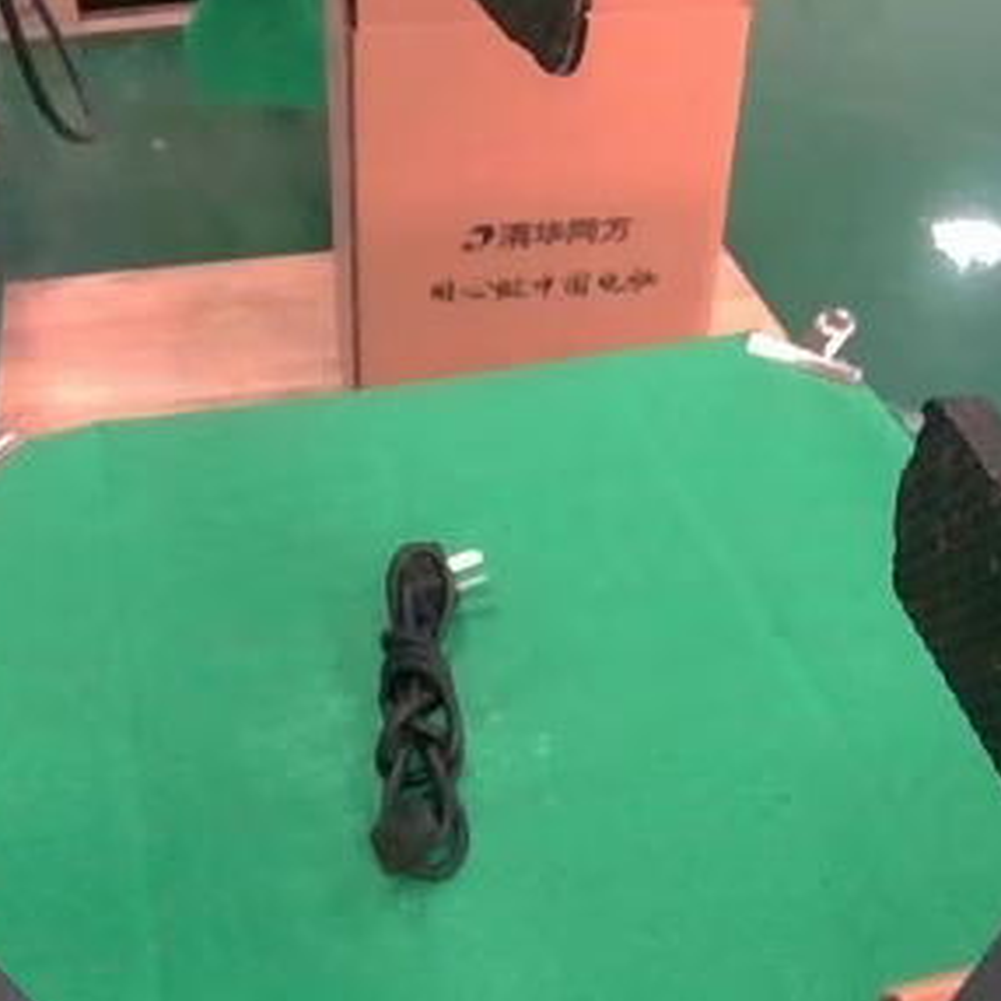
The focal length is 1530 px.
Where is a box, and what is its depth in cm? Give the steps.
Position in the image: (526, 180)
Opposite edges: (330, 93), (743, 78)
Apparent size = sqrt((743 - 330)^2 + (93 - 78)^2) = 413 px
Real size ≈ 40.5 cm
Depth = focal length * real size / apparent size = 1530 * 40.5 / 413 = 150.0 cm
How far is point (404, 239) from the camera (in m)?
1.586
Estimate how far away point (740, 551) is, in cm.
83.0
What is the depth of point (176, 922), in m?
0.643
